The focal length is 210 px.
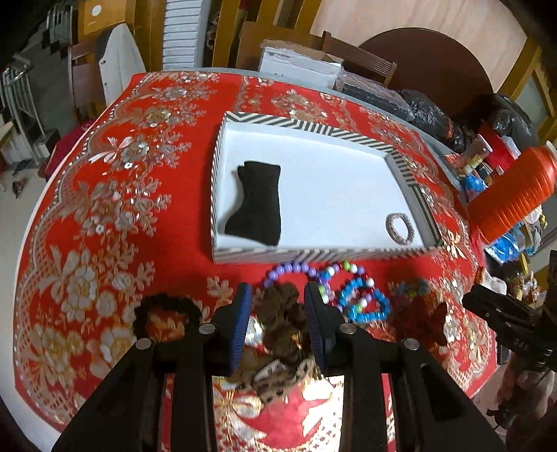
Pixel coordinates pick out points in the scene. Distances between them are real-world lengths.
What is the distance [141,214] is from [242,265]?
0.13 meters

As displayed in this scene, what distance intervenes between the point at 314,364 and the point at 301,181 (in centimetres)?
22.5

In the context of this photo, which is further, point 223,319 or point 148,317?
point 148,317

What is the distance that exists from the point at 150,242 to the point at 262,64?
0.64 m

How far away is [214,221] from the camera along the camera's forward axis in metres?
0.20

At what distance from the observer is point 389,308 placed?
0.22 m

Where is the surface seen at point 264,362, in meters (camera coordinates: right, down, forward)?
(-0.014, 0.118, 0.172)

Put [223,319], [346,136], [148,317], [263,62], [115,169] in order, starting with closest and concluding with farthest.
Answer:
[223,319], [148,317], [115,169], [346,136], [263,62]

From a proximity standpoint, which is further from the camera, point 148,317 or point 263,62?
point 263,62

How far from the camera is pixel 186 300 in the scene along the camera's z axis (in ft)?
0.58

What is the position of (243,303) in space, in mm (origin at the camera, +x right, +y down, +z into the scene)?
(-18, 35, 103)

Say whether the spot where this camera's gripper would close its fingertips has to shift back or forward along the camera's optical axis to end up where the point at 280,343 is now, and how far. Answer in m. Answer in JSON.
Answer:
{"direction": "forward", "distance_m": 0.038}

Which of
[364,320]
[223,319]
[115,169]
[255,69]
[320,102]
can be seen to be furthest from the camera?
[255,69]

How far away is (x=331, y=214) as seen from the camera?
0.27m

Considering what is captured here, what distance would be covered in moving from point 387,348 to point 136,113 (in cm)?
47.9

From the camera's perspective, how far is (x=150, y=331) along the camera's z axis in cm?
15.8

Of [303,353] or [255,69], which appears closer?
[303,353]

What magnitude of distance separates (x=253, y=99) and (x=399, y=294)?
443mm

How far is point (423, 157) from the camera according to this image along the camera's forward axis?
18.91 inches

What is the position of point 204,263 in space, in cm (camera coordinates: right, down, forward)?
(-7.5, 2.9, 20.5)

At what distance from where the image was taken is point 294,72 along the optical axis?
1.804ft

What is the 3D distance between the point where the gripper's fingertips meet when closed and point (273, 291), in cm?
5.3

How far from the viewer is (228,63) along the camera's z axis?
0.79m

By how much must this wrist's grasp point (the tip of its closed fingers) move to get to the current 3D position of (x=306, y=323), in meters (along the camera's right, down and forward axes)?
(0.023, 0.042, 0.039)

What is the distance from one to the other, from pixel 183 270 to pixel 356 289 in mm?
188

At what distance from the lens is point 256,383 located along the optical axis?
0.13 metres

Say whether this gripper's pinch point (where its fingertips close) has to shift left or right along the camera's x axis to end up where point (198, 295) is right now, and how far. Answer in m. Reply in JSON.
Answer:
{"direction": "left", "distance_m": 0.077}
